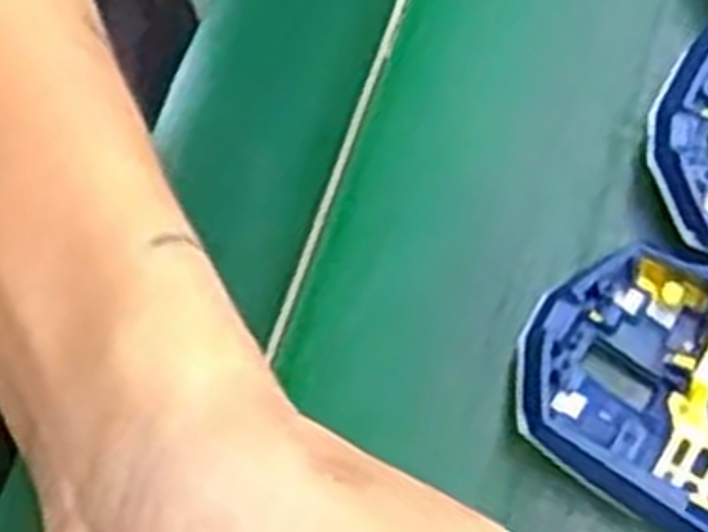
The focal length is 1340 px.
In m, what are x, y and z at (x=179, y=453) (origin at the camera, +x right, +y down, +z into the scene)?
(-0.025, 0.028, 0.209)

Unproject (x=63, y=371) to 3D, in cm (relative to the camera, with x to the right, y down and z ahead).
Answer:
(-4.9, 1.8, 24.0)

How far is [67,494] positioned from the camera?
0.773 feet

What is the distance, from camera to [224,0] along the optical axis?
38.5 centimetres

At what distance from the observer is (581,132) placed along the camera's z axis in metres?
0.368

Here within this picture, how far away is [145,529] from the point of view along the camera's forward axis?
0.207m

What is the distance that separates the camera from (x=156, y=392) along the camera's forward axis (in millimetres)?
222

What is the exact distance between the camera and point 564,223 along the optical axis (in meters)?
0.363

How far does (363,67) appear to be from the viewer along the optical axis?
37.9 cm

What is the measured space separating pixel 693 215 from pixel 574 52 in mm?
70

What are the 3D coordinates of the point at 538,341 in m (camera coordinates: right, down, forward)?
(0.044, 0.018, 0.320)

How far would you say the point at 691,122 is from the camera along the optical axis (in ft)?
1.074

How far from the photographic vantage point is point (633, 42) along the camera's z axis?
371mm

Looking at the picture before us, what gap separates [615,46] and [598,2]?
0.014 m

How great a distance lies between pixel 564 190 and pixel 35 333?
0.166m
